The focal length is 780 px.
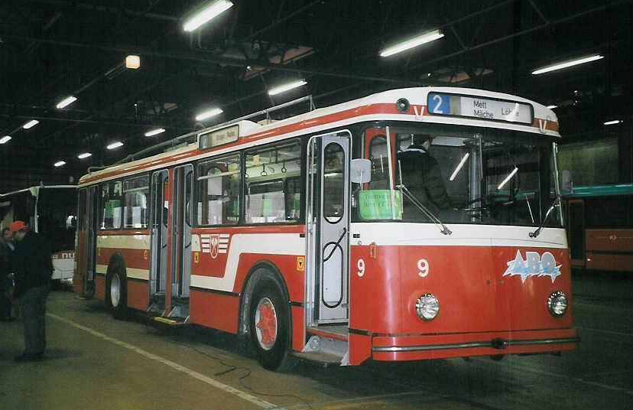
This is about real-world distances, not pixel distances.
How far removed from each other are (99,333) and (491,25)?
43.5ft

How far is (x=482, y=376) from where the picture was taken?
910 cm

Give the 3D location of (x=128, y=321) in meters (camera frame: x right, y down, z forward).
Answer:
(-3.51, 2.17, 14.57)

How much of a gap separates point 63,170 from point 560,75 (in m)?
34.7

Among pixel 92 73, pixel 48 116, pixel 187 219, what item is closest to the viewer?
pixel 187 219

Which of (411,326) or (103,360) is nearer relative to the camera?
(411,326)

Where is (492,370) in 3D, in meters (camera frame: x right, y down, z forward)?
(2.15, 2.02, 9.53)

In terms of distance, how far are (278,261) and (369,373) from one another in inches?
67.3

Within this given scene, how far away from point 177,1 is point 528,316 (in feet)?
43.6

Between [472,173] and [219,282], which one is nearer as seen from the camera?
[472,173]

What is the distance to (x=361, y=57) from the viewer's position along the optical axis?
885 inches

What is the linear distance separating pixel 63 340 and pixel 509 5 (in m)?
12.5

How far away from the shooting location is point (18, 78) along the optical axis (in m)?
25.0

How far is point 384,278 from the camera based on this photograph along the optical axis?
7426mm

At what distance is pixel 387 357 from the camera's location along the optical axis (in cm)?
728

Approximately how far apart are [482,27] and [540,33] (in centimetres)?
257

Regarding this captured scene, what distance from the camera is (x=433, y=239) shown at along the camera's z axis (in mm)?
7573

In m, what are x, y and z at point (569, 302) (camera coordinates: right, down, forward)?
(2.63, 1.01, 8.14)

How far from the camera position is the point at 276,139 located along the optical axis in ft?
31.4

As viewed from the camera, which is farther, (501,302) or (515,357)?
(515,357)

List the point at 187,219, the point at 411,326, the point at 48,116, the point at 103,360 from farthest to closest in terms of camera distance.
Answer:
the point at 48,116, the point at 187,219, the point at 103,360, the point at 411,326

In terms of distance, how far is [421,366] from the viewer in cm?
976

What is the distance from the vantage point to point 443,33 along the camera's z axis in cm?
1942
